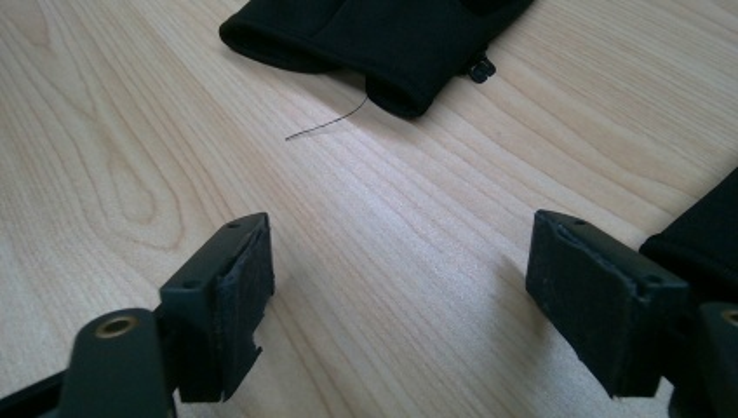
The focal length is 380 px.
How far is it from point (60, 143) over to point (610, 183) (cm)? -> About 18.5 cm.
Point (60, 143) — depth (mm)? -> About 129 mm.
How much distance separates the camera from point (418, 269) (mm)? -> About 107 mm.
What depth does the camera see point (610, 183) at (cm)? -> About 12.2 cm.
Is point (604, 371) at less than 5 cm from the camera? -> No.
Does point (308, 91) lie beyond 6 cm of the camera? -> Yes.
